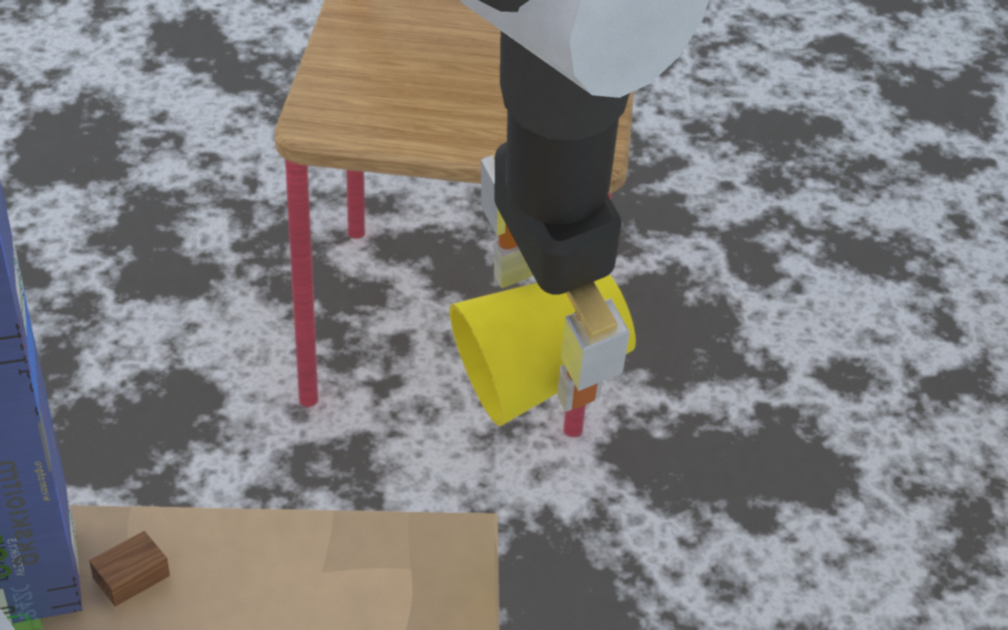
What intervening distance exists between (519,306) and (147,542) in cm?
23.0

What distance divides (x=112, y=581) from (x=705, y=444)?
58.29 inches

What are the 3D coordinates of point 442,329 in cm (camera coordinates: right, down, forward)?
(-9.2, 2.2, 232.3)

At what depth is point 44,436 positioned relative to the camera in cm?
69.2

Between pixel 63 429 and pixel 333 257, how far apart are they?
20.38 inches

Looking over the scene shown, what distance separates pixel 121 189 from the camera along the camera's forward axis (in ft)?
8.316

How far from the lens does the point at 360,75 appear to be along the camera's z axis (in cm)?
199.8

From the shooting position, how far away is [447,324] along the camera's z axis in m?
2.333

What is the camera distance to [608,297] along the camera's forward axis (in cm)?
76.6

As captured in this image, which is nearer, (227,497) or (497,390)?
(497,390)

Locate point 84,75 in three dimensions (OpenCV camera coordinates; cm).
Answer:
(-75.5, -43.0, 277.0)

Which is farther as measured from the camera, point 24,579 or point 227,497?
point 227,497

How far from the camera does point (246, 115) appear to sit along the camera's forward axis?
2.706m

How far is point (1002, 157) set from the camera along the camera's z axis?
2.723 metres

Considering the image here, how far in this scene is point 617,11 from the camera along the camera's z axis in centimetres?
50.5

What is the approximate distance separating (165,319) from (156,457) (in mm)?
279

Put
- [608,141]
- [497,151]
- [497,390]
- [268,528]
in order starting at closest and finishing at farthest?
[608,141] → [497,151] → [497,390] → [268,528]
